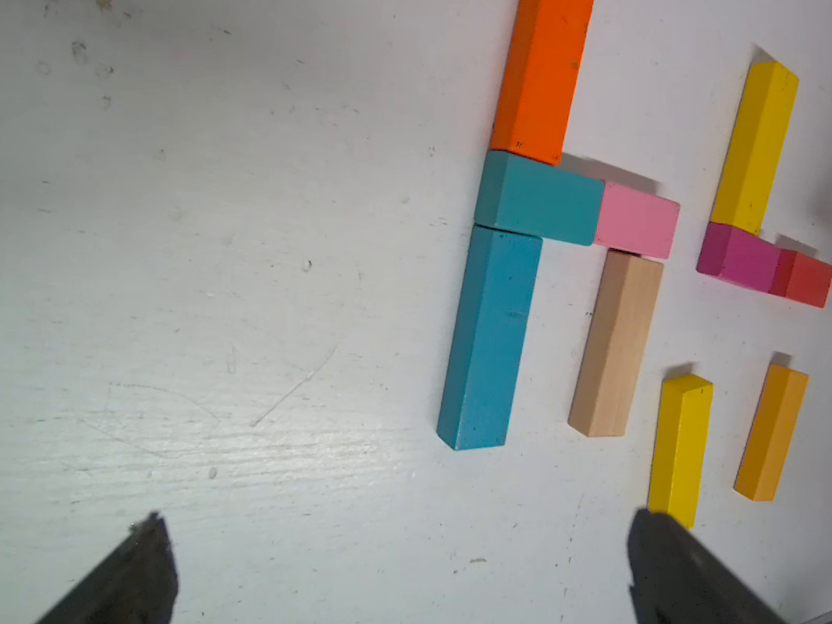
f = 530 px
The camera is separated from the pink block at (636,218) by 10.2 in.
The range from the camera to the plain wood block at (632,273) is 10.4 in.
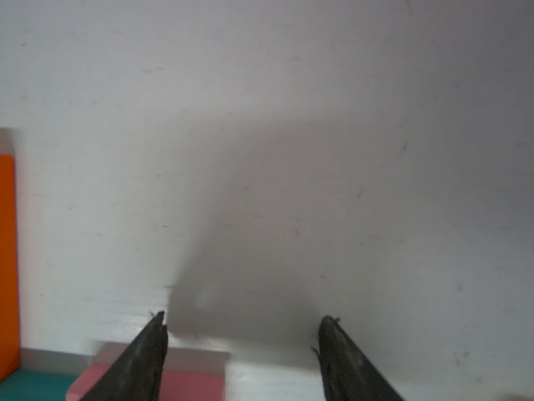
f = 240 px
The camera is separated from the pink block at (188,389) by 3.7 in.
